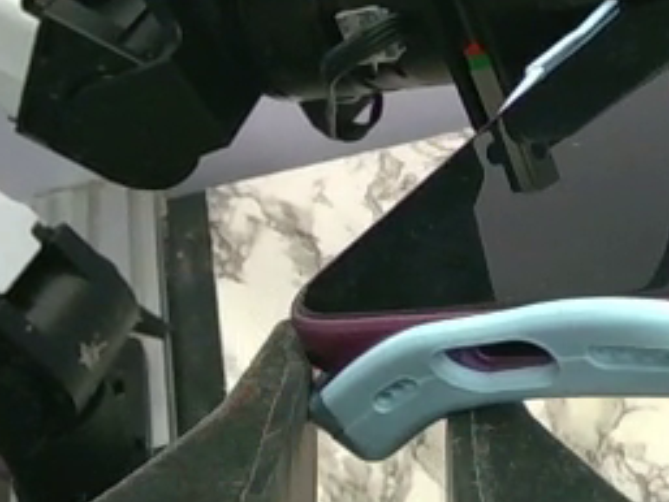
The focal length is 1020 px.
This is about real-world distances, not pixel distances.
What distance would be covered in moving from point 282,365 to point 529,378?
0.034 m

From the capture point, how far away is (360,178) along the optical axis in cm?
74.6

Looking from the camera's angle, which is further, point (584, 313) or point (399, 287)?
point (399, 287)

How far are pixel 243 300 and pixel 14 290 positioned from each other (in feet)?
0.698

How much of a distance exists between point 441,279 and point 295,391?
0.070ft

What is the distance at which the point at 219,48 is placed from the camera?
1.073 feet

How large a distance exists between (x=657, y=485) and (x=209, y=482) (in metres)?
0.453

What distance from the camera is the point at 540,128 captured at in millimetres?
166

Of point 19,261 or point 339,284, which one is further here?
point 19,261

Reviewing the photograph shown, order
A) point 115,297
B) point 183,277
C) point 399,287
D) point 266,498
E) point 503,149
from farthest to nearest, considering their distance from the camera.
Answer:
point 183,277 → point 115,297 → point 503,149 → point 399,287 → point 266,498

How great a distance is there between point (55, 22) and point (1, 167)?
0.480 metres

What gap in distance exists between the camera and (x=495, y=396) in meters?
0.110

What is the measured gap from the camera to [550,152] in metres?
0.153

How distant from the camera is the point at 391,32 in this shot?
0.920 feet

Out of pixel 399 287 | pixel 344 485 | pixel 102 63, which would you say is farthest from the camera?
pixel 344 485

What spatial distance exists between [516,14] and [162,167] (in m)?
0.167

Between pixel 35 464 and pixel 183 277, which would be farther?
pixel 183 277

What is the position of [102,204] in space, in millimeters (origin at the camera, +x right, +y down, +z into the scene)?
(-171, -36, 781)

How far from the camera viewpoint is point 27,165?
2.574ft

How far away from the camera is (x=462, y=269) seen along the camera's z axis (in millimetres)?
122

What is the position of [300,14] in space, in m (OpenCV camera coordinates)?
(-0.010, -0.070, 0.304)

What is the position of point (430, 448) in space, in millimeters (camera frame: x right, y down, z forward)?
(52, 105, 545)

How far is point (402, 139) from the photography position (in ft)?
2.587
